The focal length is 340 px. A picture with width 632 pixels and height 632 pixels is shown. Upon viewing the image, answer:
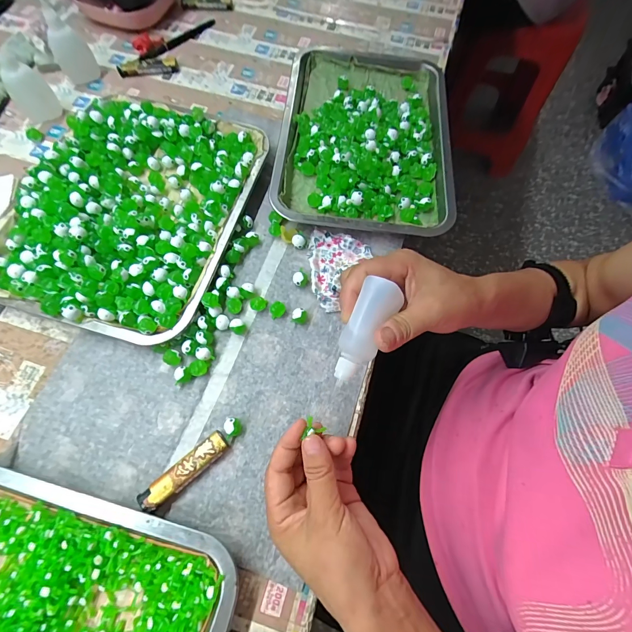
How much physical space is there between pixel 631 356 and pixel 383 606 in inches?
8.77

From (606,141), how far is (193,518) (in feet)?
5.360

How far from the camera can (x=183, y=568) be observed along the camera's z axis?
0.844ft

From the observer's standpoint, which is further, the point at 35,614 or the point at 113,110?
the point at 113,110

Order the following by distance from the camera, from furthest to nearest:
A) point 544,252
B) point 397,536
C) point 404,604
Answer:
point 544,252 → point 397,536 → point 404,604

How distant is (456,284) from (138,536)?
0.318 meters

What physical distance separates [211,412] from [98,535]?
0.390ft

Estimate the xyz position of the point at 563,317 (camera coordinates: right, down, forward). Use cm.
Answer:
(25.8, 0.2, 35.5)

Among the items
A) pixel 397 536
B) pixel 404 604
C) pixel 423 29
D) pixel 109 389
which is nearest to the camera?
pixel 404 604

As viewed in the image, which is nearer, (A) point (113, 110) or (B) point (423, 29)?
(A) point (113, 110)

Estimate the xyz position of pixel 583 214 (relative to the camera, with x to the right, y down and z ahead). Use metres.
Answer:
(0.921, -0.349, 1.173)

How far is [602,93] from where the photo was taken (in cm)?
122.4

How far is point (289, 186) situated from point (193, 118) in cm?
15.3

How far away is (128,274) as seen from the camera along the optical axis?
1.126ft

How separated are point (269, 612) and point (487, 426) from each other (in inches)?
9.64

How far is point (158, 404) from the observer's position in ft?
1.044

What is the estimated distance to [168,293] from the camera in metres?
0.335

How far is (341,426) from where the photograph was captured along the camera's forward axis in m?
0.315

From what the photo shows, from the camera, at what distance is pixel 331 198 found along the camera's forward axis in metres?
0.386

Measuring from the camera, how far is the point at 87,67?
46.1 centimetres

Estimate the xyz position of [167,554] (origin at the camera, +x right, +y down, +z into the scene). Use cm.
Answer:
(-11.6, 18.5, 26.5)

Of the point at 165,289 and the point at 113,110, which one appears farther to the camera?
the point at 113,110

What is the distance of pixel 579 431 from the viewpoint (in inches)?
8.67
